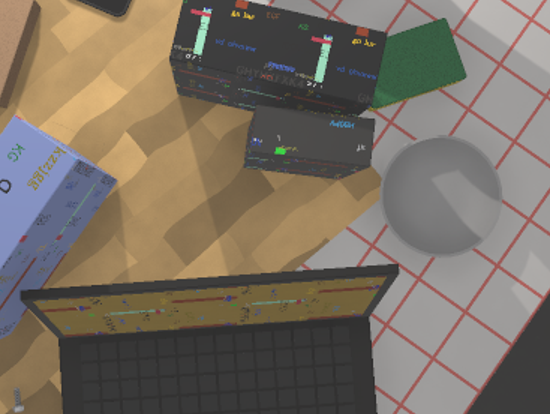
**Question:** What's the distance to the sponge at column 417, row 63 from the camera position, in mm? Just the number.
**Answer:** 985

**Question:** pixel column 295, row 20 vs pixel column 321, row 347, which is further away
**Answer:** pixel column 321, row 347

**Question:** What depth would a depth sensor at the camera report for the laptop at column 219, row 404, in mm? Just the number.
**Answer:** 981

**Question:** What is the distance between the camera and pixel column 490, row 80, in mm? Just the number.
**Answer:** 1020

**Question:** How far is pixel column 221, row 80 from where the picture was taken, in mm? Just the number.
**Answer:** 840

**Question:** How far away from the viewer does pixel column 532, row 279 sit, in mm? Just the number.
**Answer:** 1018

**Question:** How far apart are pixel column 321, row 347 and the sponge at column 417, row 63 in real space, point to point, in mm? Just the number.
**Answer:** 292

